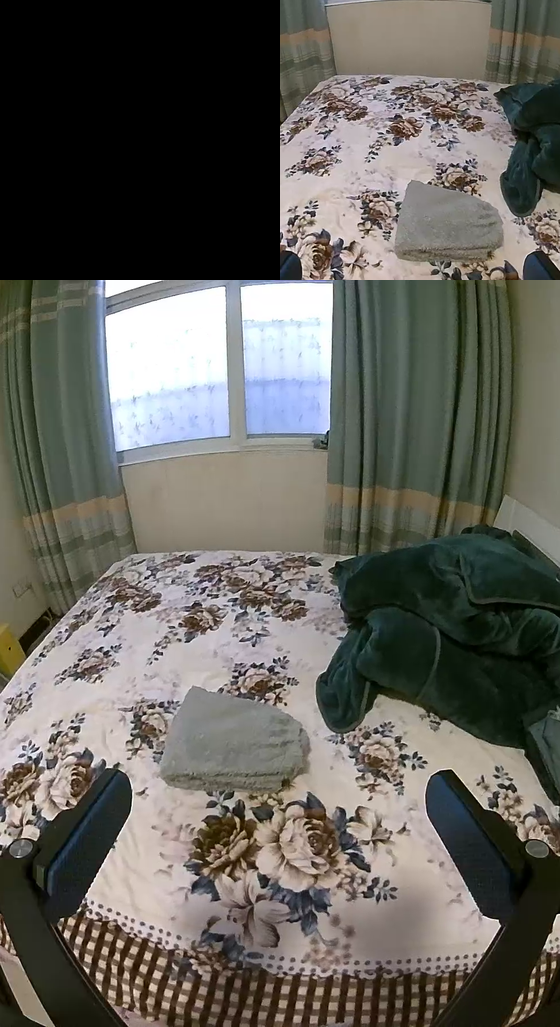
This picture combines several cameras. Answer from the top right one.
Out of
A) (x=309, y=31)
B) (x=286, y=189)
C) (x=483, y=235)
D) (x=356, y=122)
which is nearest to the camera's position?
(x=483, y=235)

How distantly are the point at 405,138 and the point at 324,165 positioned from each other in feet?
1.244

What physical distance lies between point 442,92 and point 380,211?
902 mm

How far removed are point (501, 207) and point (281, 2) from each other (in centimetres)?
201.4

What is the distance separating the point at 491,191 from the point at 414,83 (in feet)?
3.079

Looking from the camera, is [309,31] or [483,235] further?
[309,31]

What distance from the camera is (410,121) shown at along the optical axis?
4.367 feet

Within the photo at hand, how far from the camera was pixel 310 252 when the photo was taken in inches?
29.17

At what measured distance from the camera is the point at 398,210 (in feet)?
2.914

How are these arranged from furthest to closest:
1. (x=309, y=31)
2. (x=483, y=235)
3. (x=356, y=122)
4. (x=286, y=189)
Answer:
(x=309, y=31), (x=356, y=122), (x=286, y=189), (x=483, y=235)

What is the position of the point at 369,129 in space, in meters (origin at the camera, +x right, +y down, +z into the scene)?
(-0.241, -0.050, 1.281)

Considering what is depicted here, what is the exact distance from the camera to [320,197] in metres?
0.933

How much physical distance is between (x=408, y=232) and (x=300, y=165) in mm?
610

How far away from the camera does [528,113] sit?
1.006 m

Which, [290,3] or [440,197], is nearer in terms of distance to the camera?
[440,197]

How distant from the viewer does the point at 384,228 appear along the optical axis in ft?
2.724

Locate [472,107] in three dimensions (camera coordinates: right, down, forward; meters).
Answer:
(0.287, -0.183, 1.453)

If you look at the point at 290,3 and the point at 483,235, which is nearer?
the point at 483,235

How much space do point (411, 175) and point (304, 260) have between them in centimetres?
50.8

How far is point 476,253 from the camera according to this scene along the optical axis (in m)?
0.726

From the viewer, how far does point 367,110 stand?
1433 mm

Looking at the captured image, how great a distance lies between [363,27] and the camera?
6.055 ft

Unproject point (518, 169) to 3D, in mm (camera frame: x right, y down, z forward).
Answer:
(380, 105, 987)
